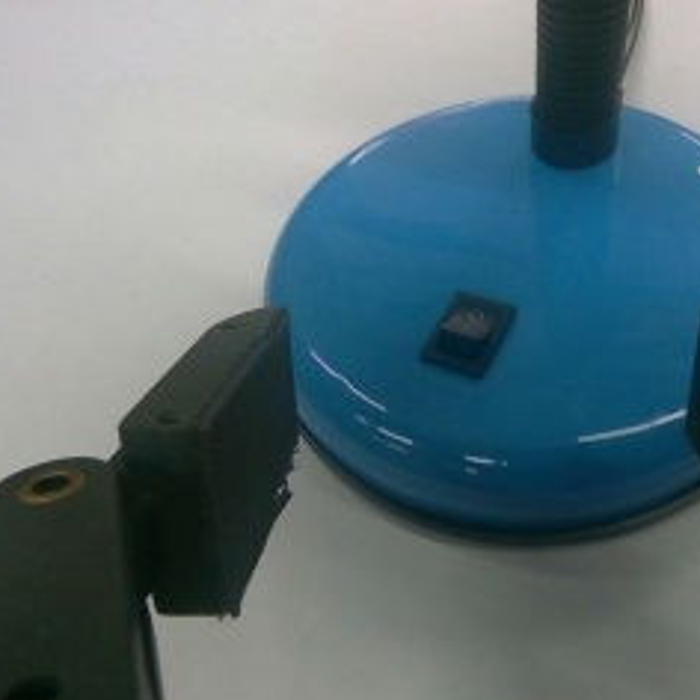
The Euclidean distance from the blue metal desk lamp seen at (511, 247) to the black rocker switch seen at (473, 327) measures three centimetres.
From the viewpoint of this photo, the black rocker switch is fifteen centimetres away.
